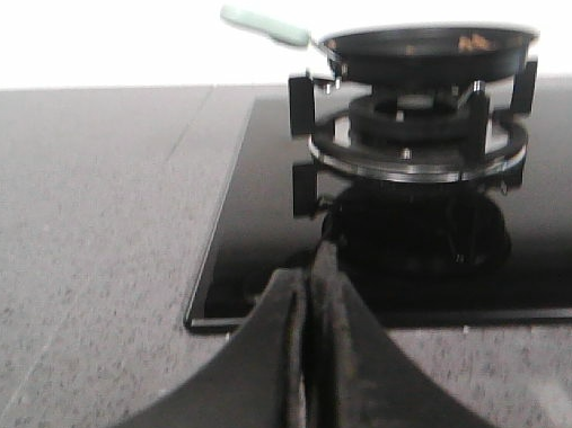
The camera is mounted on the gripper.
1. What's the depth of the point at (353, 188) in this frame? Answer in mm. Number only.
382
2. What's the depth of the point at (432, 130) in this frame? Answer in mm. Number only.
401
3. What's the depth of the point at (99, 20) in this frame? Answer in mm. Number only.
690
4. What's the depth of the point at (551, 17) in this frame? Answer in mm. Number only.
670
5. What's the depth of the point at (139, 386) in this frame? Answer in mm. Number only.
227
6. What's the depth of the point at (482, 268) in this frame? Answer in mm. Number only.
282
